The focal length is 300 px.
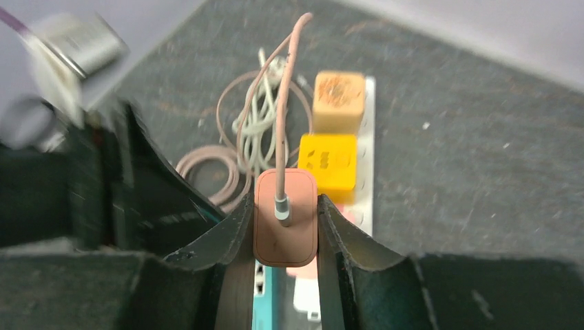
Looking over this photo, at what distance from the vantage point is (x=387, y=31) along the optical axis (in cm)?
47.6

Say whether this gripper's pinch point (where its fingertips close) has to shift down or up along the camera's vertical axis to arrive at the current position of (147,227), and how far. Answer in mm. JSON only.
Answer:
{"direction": "down", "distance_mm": 21}

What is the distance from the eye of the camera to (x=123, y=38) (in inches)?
22.06

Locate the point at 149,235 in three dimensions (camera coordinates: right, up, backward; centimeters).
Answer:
(-8.7, -4.3, -18.3)

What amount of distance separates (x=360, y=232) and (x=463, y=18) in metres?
0.48

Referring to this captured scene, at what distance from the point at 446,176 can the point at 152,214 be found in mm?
335

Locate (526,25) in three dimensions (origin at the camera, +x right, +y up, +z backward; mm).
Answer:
(315, 188, -394)

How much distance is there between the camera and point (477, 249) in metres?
0.33

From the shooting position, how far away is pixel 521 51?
1.371 ft

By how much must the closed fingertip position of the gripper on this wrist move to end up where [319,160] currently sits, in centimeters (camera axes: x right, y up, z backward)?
(3.2, 2.2, -15.4)

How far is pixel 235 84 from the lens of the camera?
0.47 metres

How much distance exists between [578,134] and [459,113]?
0.14 meters

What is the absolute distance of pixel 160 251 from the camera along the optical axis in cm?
18.7

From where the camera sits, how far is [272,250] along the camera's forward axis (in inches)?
4.78

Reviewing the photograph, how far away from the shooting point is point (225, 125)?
1.462 ft

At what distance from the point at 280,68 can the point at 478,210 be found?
0.31m

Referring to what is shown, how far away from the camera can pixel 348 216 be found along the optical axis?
33.5 centimetres

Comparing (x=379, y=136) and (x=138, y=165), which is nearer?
(x=138, y=165)

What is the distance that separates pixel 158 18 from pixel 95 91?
0.650 feet

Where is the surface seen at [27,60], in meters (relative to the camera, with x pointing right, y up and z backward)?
(-0.412, 0.166, -0.462)

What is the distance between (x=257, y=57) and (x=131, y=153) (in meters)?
0.36

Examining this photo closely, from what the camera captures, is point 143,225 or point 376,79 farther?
point 376,79

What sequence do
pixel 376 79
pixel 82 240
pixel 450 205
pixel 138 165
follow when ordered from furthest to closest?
1. pixel 376 79
2. pixel 450 205
3. pixel 138 165
4. pixel 82 240

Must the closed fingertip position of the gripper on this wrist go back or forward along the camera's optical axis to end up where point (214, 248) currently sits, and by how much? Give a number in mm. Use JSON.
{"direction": "back", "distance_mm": 68}

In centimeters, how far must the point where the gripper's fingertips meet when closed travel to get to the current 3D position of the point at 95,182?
10.9

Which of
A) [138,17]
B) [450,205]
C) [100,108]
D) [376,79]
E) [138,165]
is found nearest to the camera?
[138,165]

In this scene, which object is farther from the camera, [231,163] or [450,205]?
[231,163]
